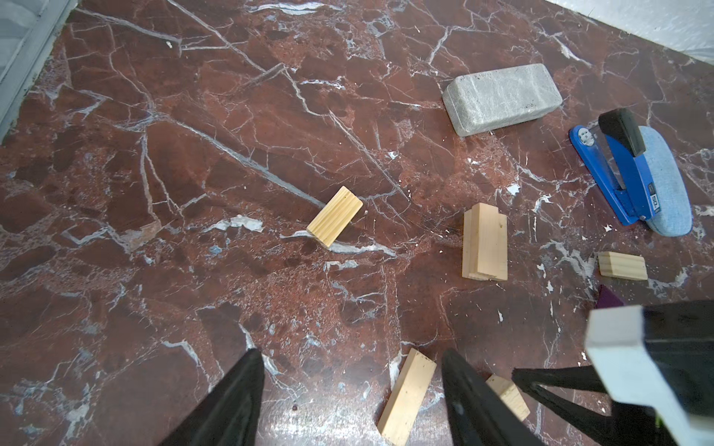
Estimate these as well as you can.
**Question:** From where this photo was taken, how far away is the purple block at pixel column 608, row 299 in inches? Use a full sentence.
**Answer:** Seen from the camera, the purple block at pixel column 608, row 299 lies at a depth of 12.4 inches.

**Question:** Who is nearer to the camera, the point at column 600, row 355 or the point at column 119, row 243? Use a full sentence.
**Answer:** Of the point at column 600, row 355 and the point at column 119, row 243, the lower depth value goes to the point at column 600, row 355.

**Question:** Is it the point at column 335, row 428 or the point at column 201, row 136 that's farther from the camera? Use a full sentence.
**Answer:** Given the point at column 335, row 428 and the point at column 201, row 136, the farther one from the lens is the point at column 201, row 136.

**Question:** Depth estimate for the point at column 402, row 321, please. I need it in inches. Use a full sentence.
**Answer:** The point at column 402, row 321 lies at roughly 10.5 inches from the camera.

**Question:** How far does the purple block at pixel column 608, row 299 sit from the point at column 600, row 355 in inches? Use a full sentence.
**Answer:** In the real scene, the point at column 600, row 355 and the purple block at pixel column 608, row 299 are separated by 11.3 inches, point to point.

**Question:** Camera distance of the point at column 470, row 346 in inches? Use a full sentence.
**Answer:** The distance between the lens and the point at column 470, row 346 is 10.8 inches.

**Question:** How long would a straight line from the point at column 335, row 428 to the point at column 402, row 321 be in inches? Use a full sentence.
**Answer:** The distance of the point at column 335, row 428 from the point at column 402, row 321 is about 4.3 inches.

